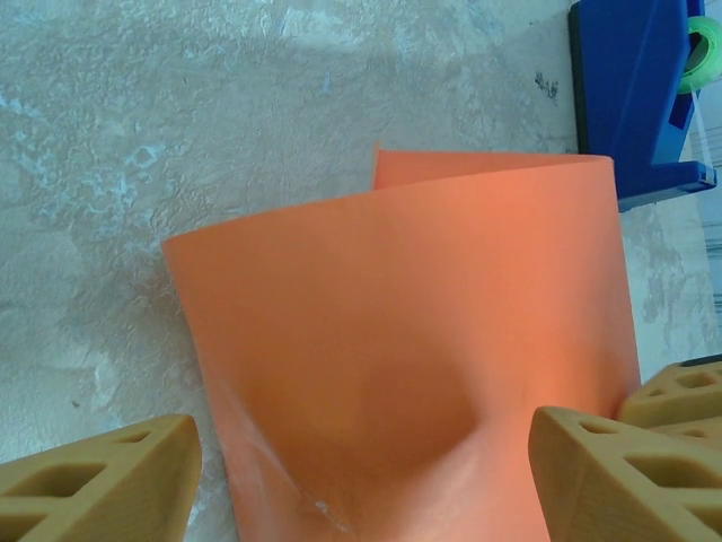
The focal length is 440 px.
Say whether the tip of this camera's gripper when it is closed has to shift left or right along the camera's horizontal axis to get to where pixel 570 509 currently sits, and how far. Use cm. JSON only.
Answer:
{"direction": "right", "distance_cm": 3.7}

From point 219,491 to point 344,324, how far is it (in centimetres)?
9.0

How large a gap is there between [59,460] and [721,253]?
2.360 ft

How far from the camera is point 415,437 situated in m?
0.10

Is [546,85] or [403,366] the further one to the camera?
[546,85]

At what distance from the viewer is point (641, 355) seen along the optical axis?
0.37 m

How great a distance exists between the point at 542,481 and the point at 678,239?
0.47 meters

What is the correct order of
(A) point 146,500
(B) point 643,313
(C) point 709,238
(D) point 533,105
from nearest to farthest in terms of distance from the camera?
(A) point 146,500 → (D) point 533,105 → (B) point 643,313 → (C) point 709,238

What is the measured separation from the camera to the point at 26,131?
0.379ft

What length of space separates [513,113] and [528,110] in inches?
0.72

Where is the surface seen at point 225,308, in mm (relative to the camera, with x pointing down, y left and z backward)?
(9, 28, -93)

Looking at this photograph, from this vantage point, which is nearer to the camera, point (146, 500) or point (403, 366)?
point (146, 500)

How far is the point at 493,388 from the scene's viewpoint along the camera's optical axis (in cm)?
10.6

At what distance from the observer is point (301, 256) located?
0.288 feet

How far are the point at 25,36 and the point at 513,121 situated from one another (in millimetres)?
238

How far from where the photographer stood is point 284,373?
0.09m

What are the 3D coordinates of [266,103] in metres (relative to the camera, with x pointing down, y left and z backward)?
(-0.061, 0.033, -0.161)

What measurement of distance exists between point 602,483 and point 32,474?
89 millimetres

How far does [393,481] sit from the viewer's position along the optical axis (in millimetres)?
94

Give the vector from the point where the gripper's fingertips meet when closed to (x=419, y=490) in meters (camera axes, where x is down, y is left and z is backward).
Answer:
(0.015, -0.013, -0.002)

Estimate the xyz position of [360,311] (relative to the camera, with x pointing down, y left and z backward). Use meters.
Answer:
(0.009, -0.001, -0.091)

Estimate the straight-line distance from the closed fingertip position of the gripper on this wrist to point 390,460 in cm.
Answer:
0.9

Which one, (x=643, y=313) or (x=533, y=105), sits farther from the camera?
(x=643, y=313)

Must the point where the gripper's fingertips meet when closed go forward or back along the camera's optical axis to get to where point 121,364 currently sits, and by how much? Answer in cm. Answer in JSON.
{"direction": "forward", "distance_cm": 3.2}

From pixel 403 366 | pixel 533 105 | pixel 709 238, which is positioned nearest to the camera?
pixel 403 366

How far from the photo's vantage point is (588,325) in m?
0.13

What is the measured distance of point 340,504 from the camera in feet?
0.30
